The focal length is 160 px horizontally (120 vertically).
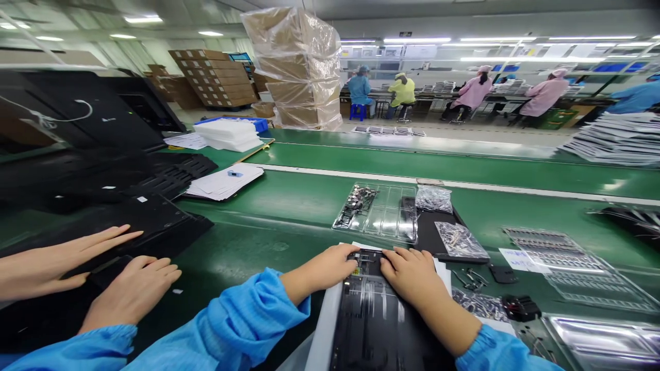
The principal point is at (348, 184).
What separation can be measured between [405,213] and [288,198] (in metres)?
0.402

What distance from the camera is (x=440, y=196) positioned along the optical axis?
1.775 feet

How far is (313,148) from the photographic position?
6.351 ft

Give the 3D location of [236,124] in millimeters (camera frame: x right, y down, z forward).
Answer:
(-622, -444, 890)

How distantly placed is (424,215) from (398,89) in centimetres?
401.1

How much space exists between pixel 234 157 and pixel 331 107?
98.5 cm

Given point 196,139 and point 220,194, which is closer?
point 220,194

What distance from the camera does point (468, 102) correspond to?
3025 mm

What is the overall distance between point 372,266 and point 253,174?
59.7 centimetres

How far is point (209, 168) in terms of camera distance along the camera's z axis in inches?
26.50

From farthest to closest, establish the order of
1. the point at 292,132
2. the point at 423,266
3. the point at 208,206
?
the point at 292,132 > the point at 208,206 > the point at 423,266

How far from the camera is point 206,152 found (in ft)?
2.743

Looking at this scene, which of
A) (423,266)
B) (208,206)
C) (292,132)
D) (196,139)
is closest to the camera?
(423,266)

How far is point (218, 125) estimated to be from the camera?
871mm

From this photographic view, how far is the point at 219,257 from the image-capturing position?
383 mm

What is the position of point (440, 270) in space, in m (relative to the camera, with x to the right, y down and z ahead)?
(0.181, 0.226, 0.312)

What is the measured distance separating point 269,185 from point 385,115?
435.5 centimetres

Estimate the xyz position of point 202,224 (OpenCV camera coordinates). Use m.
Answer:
(-0.380, 0.139, 0.417)

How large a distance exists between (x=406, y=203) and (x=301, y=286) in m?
0.408

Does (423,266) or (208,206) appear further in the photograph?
(208,206)

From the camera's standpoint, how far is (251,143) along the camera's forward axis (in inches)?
34.05

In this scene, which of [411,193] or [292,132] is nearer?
[411,193]

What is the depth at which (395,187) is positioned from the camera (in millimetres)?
588
